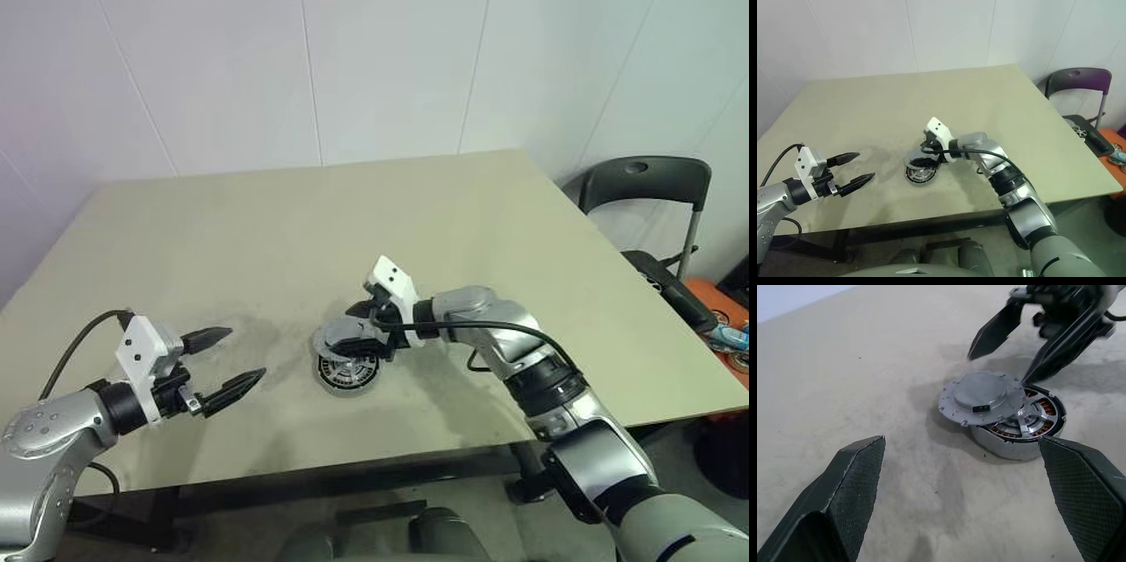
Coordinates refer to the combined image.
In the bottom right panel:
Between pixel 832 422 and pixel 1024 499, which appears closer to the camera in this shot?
pixel 1024 499

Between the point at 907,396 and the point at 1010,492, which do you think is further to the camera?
the point at 907,396

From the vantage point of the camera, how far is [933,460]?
21.9 centimetres

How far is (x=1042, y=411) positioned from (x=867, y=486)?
179mm

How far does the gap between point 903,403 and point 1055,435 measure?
176 mm

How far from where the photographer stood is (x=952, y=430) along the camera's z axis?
0.804 feet

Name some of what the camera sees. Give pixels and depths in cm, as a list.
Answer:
- spoked rotor (1034, 418): 20.4 cm
- lid (983, 397): 21.1 cm
- motor housing (1013, 447): 19.4 cm

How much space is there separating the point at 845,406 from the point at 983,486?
0.20 meters

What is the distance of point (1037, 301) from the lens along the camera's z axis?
0.666 feet

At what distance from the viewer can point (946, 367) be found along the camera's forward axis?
332 millimetres

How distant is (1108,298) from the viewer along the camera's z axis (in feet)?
0.58

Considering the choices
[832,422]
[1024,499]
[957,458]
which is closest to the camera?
[1024,499]

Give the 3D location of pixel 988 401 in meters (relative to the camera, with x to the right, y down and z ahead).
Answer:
(0.043, -0.021, 0.205)

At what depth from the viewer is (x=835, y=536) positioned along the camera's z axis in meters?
0.06

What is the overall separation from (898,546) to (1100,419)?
0.23 metres

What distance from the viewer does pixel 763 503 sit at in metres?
0.20

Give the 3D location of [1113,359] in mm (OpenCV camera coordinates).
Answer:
(235, -90, 304)

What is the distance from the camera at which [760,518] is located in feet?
0.64
